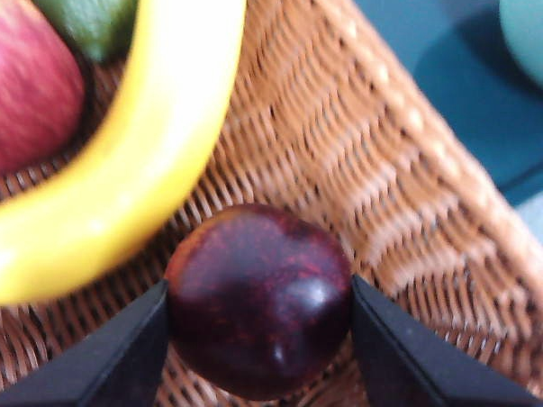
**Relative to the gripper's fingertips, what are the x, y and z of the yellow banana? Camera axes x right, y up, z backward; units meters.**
-0.040, 0.042, -0.019

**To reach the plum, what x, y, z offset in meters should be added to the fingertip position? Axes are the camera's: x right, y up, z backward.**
-0.001, 0.003, 0.023

